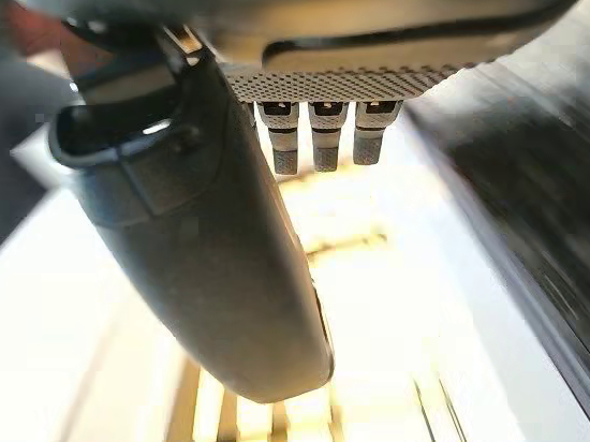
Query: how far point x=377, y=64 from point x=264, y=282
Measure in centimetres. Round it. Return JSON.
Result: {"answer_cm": 5}
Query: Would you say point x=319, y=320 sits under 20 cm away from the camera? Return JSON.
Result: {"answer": true}
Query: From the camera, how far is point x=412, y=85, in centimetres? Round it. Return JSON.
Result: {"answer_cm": 8}
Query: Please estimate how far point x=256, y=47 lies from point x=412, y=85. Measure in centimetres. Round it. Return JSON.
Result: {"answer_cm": 4}
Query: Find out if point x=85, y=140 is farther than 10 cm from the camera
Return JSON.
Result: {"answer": false}
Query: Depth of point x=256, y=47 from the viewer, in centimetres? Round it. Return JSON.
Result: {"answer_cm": 6}
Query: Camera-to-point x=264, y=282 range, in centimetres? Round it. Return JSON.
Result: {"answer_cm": 7}
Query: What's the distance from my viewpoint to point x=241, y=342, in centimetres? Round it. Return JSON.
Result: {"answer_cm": 8}
